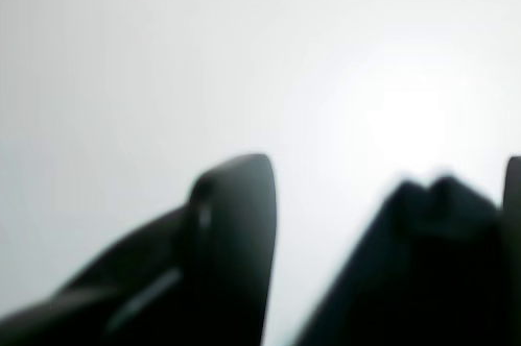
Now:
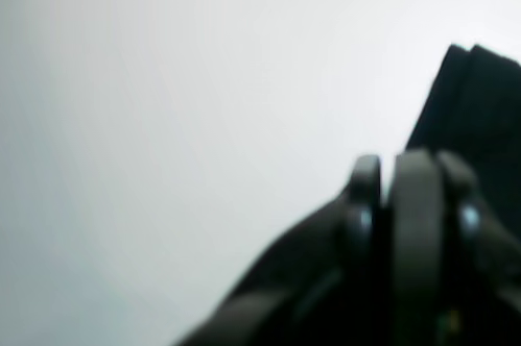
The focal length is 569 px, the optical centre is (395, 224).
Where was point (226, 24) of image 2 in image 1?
[54, 99]
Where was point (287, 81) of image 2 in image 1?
[128, 194]
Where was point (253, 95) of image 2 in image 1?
[73, 207]
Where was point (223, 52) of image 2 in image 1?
[42, 139]
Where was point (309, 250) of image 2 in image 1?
on the gripper
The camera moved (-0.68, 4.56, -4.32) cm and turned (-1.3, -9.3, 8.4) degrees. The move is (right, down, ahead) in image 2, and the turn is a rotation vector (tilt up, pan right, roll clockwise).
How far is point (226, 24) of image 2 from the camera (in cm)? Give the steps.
Match in image 1: (54, 99)
Lens distortion: small
Without the rotation = (54, 99) rotated by (1.3, 9.3, -8.4) degrees = (154, 137)
Disparity in y = 137 - 24 = 113 px
Pixels from centre = 137 - 224 = -87 px
Depth = (focal length * move down - pixels from centre * move ahead) / disparity = (569 * 4.56 - (-87) * (-4.32)) / 113 = (2594.64 - 375.84) / 113 = 2218.8 / 113 = 19.6 cm
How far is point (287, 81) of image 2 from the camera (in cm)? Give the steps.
Match in image 1: (128, 194)
Lens distortion: small
Without the rotation = (128, 194) rotated by (1.3, 9.3, -8.4) degrees = (231, 214)
Disparity in y = 214 - 81 = 133 px
Pixels from centre = 214 - 224 = -10 px
Depth = (focal length * move down - pixels from centre * move ahead) / disparity = (569 * 4.56 - (-10) * (-4.32)) / 133 = (2594.64 - 43.2) / 133 = 2551.44 / 133 = 19.2 cm
